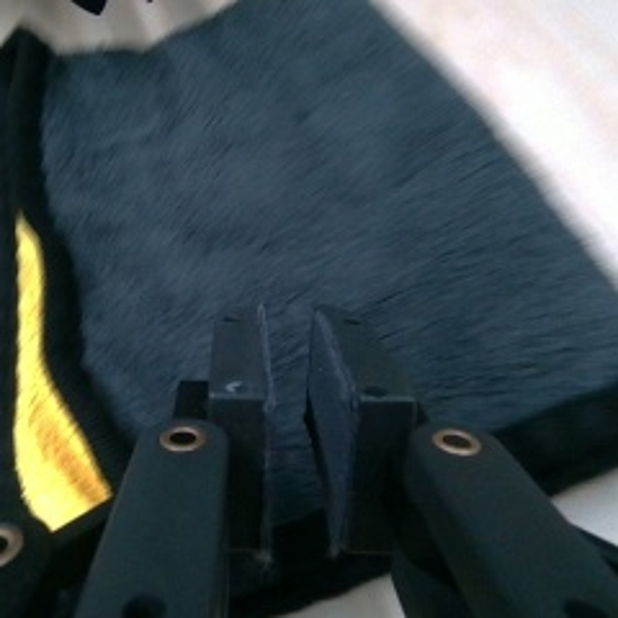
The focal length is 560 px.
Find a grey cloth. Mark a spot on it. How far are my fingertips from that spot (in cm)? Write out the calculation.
Where the fingertips would meet: pixel (275, 341), depth ≈ 11.2 cm
Grey cloth: pixel (281, 173), depth ≈ 17.2 cm
Forward = object depth - fingertip depth = 17.2 - 11.2 = 6.0 cm
Right of the fingertips ≈ 0.7 cm
Down from the fingertips ≈ -4.8 cm
Distance = √(forward² + right² + down²) = √(6.0² + 0.7² + (-4.8)²) = 7.7 cm
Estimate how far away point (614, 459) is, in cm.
10.0
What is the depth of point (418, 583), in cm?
6.5
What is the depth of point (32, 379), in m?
0.131
